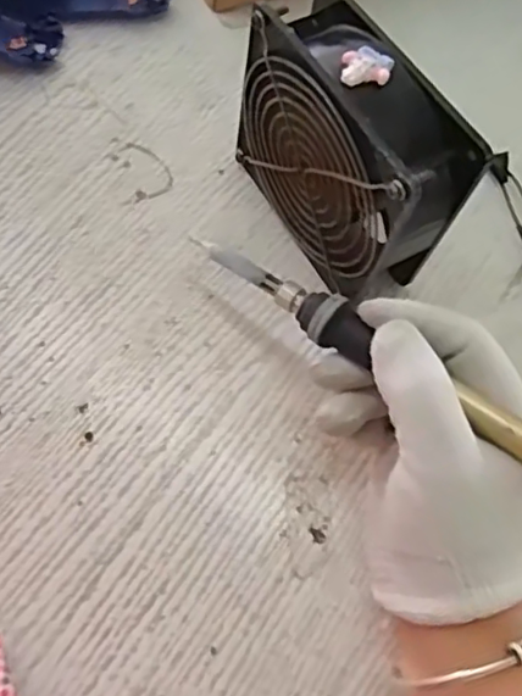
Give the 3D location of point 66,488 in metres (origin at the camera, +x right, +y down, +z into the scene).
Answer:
(-0.094, 0.066, 0.335)

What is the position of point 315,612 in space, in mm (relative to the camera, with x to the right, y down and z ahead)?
(21, 113, 331)

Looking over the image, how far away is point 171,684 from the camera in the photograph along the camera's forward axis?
31.4cm

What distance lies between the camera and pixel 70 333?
36.2cm

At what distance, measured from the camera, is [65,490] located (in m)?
0.335

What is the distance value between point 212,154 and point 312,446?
0.182 m

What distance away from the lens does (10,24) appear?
1.362 ft

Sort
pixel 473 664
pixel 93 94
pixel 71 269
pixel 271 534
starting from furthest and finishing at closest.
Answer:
pixel 93 94 → pixel 71 269 → pixel 271 534 → pixel 473 664

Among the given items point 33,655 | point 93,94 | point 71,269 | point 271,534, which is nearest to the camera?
point 33,655

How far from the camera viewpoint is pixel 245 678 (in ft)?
1.047

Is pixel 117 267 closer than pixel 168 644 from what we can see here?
No

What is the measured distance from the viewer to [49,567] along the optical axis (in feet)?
1.060

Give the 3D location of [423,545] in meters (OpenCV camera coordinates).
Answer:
(0.057, 0.070, 0.281)

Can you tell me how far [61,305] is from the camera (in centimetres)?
36.7

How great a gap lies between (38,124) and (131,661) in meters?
0.297

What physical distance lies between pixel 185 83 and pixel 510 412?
0.278 m

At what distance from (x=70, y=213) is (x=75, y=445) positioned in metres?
0.133

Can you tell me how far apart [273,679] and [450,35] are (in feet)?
1.308

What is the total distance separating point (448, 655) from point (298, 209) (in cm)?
20.7

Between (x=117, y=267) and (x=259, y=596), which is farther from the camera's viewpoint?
(x=117, y=267)

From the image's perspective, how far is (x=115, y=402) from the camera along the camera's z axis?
1.157 feet

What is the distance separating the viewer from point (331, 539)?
34.3 cm

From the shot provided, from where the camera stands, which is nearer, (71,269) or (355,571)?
(355,571)
